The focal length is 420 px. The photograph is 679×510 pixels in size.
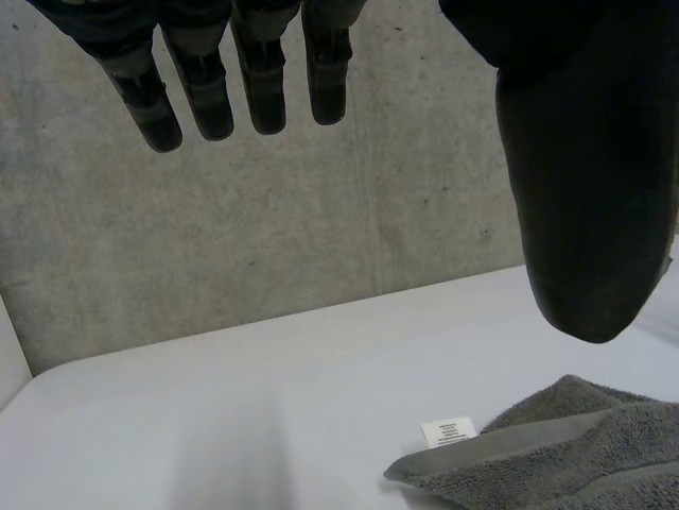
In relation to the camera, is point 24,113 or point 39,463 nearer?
point 39,463

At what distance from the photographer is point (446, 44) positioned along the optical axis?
658 millimetres

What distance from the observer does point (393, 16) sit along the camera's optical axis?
63.1cm

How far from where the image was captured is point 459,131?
27.55 inches

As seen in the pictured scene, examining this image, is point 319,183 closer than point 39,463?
No

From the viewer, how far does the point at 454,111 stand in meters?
0.69

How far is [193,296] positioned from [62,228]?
0.21 meters

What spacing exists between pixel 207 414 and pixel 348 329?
0.24m

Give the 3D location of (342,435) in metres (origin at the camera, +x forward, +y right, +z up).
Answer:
(0.400, 0.002, -0.170)

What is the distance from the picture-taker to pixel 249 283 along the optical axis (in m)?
0.68

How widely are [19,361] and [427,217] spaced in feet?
2.20

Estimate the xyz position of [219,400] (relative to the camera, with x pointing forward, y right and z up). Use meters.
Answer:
(0.483, -0.141, -0.165)

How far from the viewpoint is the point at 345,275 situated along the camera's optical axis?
2.356ft

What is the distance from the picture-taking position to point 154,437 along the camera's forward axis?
1.406 ft

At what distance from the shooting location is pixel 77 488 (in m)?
0.37

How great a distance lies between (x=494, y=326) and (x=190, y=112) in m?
0.53

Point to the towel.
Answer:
(551, 457)
